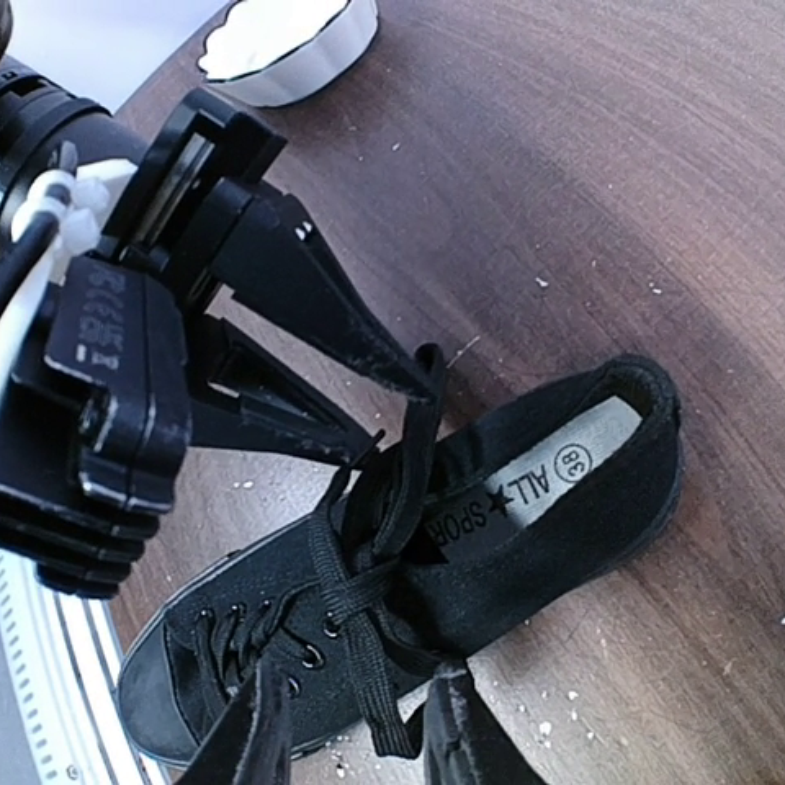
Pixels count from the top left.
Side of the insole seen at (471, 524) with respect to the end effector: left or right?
Right, no doubt.
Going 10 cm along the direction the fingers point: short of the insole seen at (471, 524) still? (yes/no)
No
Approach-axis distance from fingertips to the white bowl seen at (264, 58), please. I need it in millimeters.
Still 316 mm.
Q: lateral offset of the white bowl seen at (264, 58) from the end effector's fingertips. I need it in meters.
0.057 m to the left, more or less.
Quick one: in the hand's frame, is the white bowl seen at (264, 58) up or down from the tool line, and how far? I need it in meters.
The gripper should go 0.159 m up.
